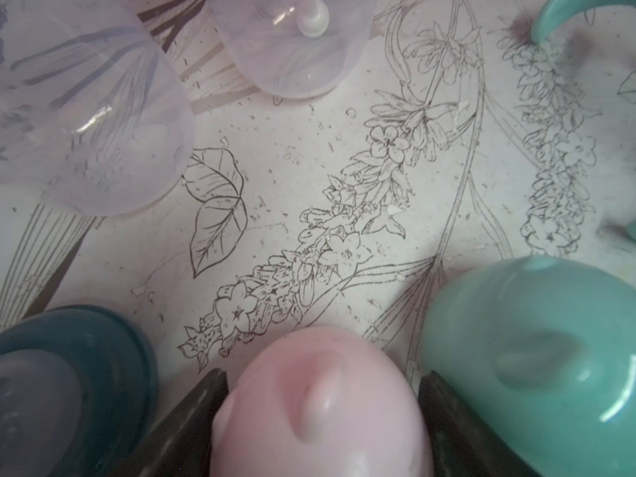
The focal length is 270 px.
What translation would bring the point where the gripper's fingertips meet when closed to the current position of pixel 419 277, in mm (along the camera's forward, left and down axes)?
(25, -44, -32)

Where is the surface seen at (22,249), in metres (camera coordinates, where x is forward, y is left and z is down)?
(0.133, 0.143, 0.005)

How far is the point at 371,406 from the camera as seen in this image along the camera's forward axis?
0.239 feet

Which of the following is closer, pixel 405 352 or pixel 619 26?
pixel 405 352

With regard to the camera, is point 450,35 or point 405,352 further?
point 450,35

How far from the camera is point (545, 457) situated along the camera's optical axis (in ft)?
0.222

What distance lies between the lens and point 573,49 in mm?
155

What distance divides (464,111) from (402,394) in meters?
0.140

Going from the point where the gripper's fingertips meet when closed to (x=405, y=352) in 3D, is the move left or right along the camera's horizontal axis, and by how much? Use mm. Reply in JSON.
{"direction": "right", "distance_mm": 34}

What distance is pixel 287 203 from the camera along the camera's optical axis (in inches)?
5.28

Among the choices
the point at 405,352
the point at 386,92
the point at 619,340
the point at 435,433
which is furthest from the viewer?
the point at 386,92

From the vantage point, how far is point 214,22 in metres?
0.173

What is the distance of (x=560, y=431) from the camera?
2.55 inches

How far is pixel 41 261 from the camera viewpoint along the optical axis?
0.430 ft

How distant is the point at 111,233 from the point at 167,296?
4.3 cm

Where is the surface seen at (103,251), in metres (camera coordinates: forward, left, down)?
(0.131, 0.102, 0.006)

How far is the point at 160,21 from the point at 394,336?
0.227 m

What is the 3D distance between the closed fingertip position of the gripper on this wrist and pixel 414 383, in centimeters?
4.0

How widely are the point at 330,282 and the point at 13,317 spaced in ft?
0.468

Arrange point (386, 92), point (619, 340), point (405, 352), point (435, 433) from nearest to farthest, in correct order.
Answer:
point (619, 340) → point (435, 433) → point (405, 352) → point (386, 92)

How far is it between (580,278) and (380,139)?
100 mm

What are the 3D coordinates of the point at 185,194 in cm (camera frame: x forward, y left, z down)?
(13.8, 6.7, -2.1)

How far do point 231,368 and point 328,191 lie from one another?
87mm

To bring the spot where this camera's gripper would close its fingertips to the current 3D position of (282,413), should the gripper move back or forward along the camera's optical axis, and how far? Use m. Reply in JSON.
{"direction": "back", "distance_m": 0.026}

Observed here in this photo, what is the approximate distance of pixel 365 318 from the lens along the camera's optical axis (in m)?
0.117

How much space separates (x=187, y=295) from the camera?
0.123 metres

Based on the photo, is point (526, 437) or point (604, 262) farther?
point (604, 262)
